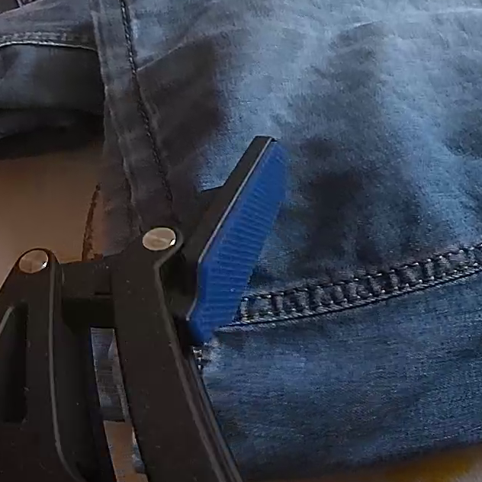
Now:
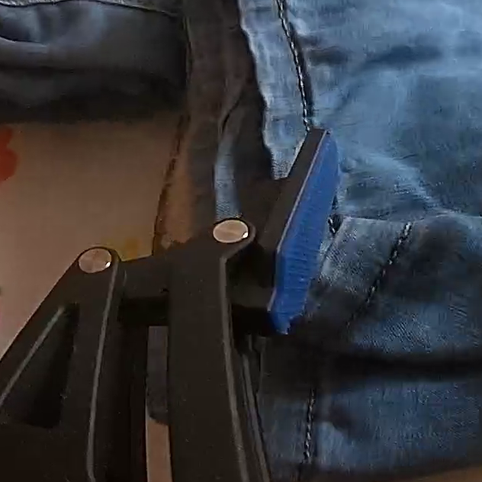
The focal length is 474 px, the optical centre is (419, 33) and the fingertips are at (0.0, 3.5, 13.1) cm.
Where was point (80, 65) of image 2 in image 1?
[18, 104]
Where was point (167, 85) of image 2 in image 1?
[90, 116]
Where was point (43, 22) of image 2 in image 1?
out of view
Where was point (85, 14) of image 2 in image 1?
[19, 58]
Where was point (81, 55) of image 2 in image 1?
[18, 95]
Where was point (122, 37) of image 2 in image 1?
[52, 76]
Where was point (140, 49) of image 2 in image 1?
[69, 84]
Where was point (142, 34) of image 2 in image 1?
[70, 71]
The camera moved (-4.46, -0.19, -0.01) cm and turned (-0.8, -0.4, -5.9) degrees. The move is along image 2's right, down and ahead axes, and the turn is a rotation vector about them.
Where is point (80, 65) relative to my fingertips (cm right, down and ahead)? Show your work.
Same point in image 1: (18, 104)
Lens distortion: too large to triangulate
Depth ≈ 15.7 cm
Right of the camera ≈ -13.8 cm
Down from the camera ≈ 1.3 cm
Offset = (right, down, depth) - fingertips = (-13.8, 1.3, 15.7) - (0.0, 3.5, 13.1) = (-13.8, -2.2, 2.6) cm
Is that point where the fingertips would close? no
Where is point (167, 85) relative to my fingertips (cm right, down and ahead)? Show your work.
Same point in image 1: (90, 116)
Lens distortion: too large to triangulate
Depth ≈ 18.1 cm
Right of the camera ≈ -10.7 cm
Down from the camera ≈ 2.2 cm
Offset = (right, down, depth) - fingertips = (-10.7, 2.2, 18.1) - (0.0, 3.5, 13.1) = (-10.7, -1.3, 5.0) cm
Is that point where the fingertips would close? no
